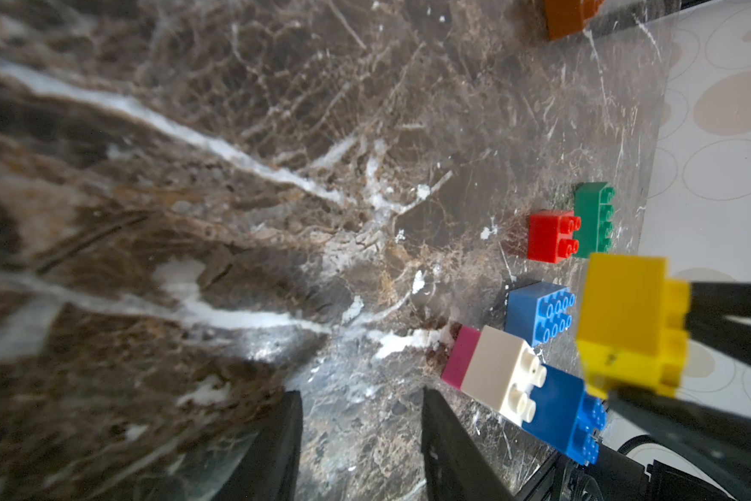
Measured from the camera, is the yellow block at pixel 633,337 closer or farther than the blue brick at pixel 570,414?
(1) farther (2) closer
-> 2
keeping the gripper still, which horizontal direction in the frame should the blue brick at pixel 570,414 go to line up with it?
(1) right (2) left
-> 2
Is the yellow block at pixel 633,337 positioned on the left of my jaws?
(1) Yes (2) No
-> 2
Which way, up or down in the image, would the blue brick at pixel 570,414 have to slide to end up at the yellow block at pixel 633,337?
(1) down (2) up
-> 2
